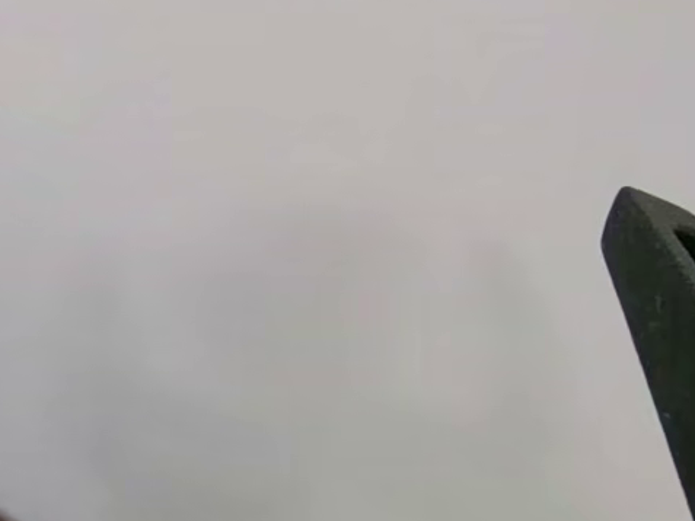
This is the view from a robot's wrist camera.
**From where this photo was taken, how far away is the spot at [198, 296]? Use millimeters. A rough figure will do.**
261 millimeters.

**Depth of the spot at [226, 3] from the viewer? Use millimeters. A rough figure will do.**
240 millimeters.

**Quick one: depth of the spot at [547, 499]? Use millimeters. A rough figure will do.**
242 millimeters.

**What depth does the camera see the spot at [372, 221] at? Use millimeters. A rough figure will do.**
243 millimeters.

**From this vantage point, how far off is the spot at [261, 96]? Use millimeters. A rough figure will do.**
243 millimeters.

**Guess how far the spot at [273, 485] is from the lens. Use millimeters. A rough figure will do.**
266 millimeters.

